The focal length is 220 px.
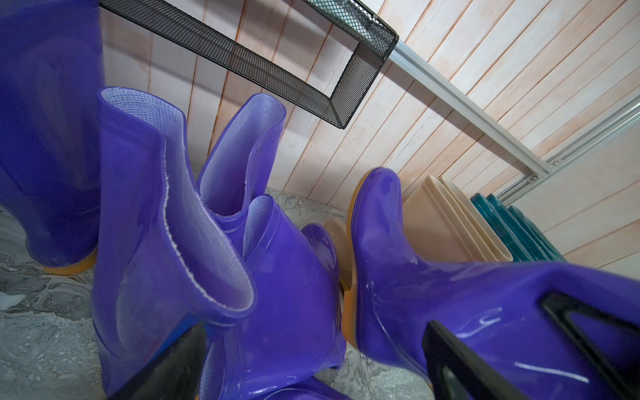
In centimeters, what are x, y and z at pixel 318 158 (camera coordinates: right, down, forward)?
(0.9, -11.0, 57.2)

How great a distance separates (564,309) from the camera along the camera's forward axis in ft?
0.51

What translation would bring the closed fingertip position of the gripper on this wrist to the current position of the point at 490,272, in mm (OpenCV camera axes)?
(135, -2, 76)

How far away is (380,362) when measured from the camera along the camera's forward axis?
19.3 centimetres

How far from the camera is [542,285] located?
0.16 metres

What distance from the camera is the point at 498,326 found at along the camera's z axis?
16.4 cm

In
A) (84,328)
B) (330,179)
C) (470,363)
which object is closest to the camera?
(470,363)

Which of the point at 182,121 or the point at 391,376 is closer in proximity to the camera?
the point at 182,121

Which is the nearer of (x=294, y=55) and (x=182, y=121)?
(x=182, y=121)

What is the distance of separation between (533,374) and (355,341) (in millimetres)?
127

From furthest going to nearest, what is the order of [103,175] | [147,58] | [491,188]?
1. [491,188]
2. [147,58]
3. [103,175]

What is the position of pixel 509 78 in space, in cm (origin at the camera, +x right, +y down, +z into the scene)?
(43.4, -26.2, 49.8)

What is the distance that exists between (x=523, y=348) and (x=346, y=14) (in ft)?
1.11

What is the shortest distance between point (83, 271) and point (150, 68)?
1.046 ft

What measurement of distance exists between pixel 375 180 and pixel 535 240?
0.45 meters

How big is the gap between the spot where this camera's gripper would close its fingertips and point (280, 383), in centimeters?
15.6

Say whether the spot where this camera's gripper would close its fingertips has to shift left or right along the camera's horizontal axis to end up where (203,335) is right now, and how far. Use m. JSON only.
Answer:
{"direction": "left", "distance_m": 0.046}

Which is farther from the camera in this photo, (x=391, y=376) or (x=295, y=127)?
(x=295, y=127)

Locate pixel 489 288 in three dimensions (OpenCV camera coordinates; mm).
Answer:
(128, 58, 164)

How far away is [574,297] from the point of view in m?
0.15

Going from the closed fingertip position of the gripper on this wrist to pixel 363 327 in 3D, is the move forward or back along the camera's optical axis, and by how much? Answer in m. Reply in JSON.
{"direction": "forward", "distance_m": 0.103}

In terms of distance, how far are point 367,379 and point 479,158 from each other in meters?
0.62

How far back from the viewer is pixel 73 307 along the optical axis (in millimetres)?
267

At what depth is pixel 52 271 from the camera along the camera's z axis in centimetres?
27.2

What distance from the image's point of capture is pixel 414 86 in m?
0.48

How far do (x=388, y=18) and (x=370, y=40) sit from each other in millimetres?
168

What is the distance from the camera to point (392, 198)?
0.903ft
